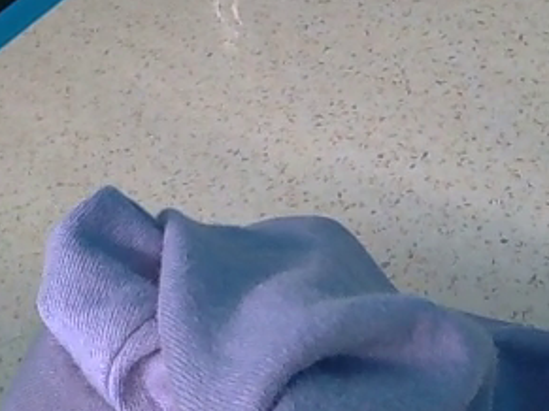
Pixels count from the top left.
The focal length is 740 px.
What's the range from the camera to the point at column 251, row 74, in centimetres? 55.1
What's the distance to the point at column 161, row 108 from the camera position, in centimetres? 55.0
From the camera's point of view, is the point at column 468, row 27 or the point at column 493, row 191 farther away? point at column 468, row 27
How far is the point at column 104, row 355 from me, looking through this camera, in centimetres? 10.2
